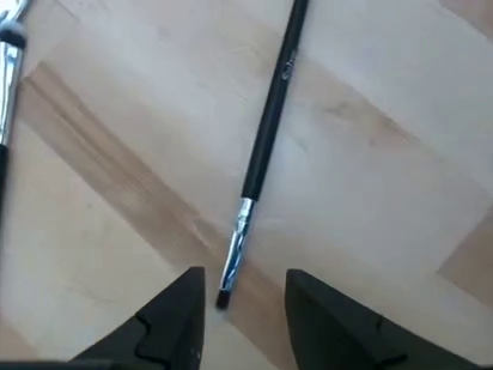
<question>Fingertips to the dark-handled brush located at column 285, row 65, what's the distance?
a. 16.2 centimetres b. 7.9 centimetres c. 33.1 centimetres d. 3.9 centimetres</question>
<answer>b. 7.9 centimetres</answer>
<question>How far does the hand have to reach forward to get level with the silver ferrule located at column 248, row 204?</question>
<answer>3.0 centimetres</answer>
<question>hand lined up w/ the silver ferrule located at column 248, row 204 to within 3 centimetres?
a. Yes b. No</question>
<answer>a. Yes</answer>
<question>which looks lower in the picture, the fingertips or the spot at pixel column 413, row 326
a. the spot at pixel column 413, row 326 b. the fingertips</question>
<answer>a. the spot at pixel column 413, row 326</answer>
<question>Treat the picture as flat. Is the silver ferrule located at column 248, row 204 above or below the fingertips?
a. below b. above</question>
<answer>b. above</answer>
